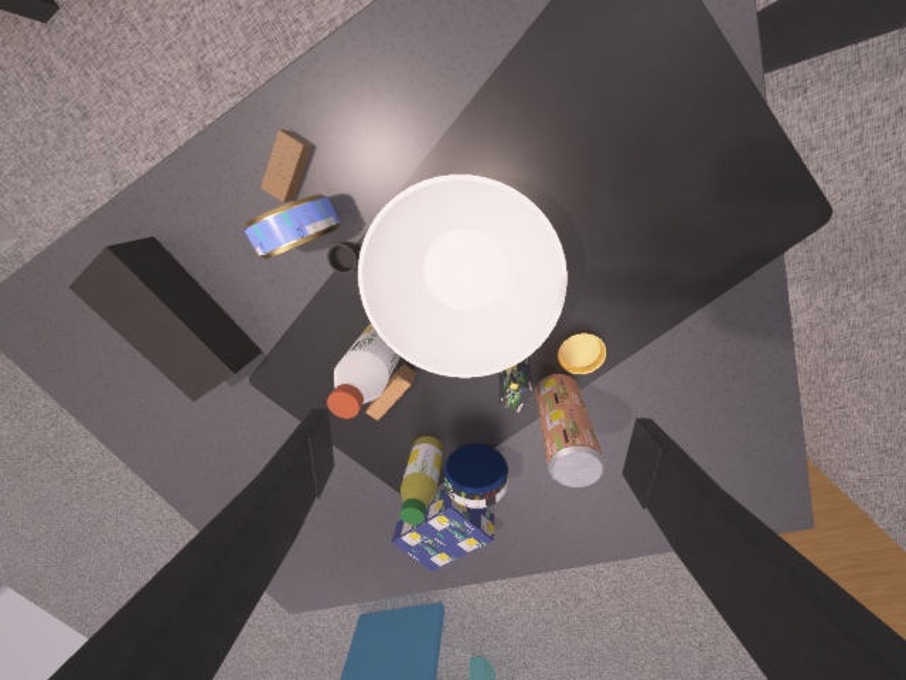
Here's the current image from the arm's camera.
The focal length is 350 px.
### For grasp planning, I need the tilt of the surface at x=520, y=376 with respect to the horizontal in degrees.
About 90 deg.

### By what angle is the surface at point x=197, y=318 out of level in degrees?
About 90 deg.

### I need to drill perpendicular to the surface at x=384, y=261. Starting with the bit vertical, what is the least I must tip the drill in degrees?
About 52 deg.

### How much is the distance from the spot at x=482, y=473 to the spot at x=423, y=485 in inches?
About 3 in.

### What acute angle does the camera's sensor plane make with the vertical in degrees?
About 63 deg.

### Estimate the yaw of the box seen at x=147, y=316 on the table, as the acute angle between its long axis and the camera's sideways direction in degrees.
About 56 deg.

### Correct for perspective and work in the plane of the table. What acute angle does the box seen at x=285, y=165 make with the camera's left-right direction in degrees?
About 58 deg.

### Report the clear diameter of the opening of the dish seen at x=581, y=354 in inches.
About 2 in.

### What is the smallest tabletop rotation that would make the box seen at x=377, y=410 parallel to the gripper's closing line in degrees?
About 53 deg.

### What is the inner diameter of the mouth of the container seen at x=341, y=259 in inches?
About 1 in.

